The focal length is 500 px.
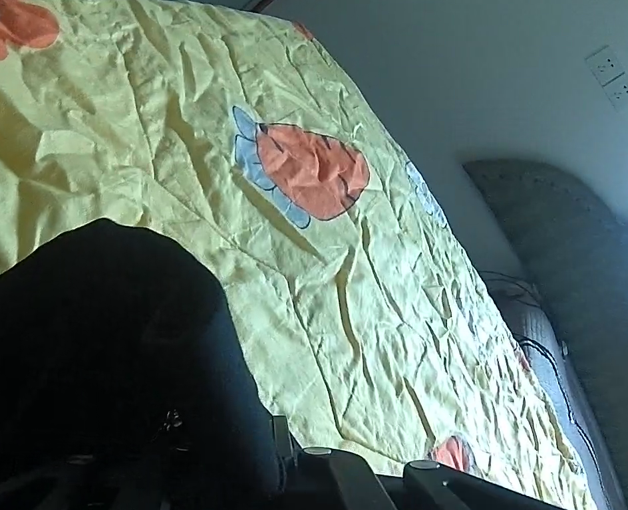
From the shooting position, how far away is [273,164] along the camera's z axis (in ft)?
1.133

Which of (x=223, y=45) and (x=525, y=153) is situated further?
(x=525, y=153)

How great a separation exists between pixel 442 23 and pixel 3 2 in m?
1.271

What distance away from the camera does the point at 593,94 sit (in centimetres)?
116.5

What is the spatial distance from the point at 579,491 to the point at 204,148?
826 millimetres

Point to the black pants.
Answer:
(51, 371)

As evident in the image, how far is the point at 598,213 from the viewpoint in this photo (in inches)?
49.64

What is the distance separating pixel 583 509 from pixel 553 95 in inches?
40.50

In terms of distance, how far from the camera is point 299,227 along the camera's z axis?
0.323 meters

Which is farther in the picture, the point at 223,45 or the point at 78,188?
the point at 223,45

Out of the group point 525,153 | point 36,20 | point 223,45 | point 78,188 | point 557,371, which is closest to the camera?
point 78,188

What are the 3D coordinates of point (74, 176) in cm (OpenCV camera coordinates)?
(-9.8, -3.5, 18.8)

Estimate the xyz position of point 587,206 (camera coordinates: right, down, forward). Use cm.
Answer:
(78.9, -15.7, 126.8)

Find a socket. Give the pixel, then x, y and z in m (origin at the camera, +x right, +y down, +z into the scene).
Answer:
[610, 72], at (0.825, -0.522, 1.126)

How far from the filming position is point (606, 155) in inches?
47.56

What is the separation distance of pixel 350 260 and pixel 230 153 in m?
0.116

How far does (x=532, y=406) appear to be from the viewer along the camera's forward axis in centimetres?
67.3

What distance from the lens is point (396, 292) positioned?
42.0 cm

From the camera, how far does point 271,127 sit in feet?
1.223
